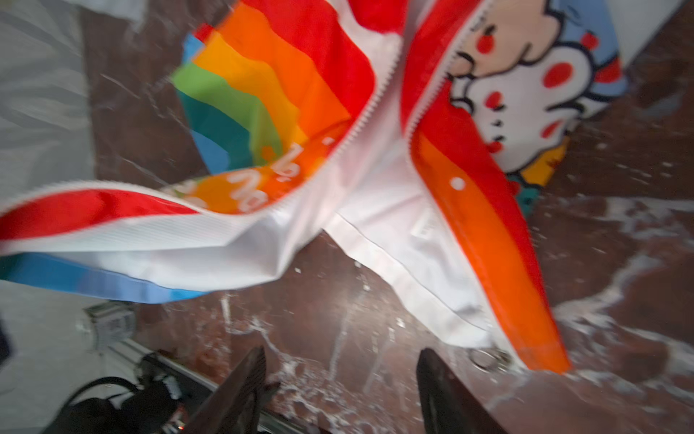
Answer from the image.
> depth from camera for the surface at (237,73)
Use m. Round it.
approximately 0.24 meters
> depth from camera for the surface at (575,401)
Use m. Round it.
approximately 0.16 meters
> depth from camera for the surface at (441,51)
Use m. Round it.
approximately 0.16 meters
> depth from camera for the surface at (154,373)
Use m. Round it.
approximately 0.42 meters
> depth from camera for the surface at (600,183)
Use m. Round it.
approximately 0.15 meters
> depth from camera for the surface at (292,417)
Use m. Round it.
approximately 0.29 meters
